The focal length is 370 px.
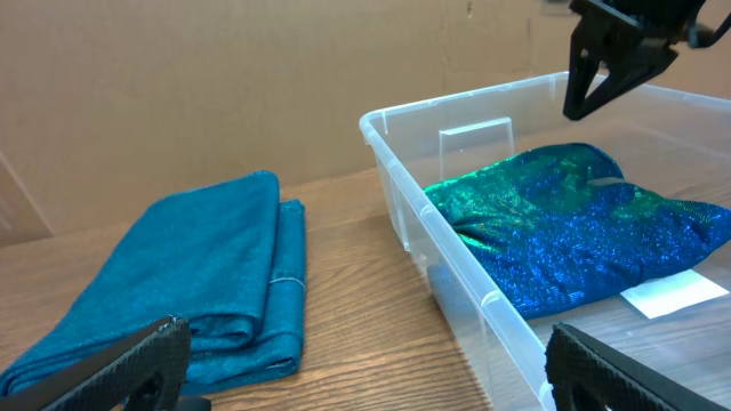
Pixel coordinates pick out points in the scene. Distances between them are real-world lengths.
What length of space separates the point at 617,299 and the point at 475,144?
0.737 feet

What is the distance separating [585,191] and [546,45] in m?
0.358

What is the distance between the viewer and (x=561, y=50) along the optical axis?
23.94 inches

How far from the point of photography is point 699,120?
313 mm

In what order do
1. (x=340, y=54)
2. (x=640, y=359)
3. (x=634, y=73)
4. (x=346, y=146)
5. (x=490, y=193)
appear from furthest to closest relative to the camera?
(x=346, y=146), (x=340, y=54), (x=490, y=193), (x=634, y=73), (x=640, y=359)

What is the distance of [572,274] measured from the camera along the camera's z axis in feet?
0.923

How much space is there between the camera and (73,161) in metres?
0.542

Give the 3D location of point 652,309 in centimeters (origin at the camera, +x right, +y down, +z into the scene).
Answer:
(22.3, 8.1, 28.6)

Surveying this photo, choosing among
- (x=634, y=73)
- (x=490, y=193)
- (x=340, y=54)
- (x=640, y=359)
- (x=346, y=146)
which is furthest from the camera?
(x=346, y=146)

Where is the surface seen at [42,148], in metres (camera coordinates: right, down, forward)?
(-0.466, -0.083, 0.526)

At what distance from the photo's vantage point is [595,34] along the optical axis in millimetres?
299

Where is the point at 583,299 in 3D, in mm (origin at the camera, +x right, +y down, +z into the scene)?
(163, 71, 279)

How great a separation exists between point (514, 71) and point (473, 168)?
0.253 meters

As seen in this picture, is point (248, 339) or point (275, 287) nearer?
point (248, 339)

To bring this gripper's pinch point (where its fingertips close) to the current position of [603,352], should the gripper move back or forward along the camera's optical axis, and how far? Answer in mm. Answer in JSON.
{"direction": "back", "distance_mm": 20}

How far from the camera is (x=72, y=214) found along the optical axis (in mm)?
576

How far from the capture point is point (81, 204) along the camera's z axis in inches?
22.54

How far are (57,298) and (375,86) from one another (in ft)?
1.644

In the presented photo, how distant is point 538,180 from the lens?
383mm

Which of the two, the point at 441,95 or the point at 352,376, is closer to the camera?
the point at 352,376

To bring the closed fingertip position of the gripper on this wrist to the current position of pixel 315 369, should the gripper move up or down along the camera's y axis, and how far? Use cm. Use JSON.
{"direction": "down", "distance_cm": 9.5}

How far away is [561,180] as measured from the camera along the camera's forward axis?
14.80 inches

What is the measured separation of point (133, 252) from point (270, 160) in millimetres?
259

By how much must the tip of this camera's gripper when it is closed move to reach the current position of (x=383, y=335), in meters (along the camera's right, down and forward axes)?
(0.014, 0.075, 0.217)

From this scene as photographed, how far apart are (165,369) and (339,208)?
0.437 meters

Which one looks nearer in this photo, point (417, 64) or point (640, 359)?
point (640, 359)

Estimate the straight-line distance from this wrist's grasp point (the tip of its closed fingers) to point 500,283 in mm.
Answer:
218
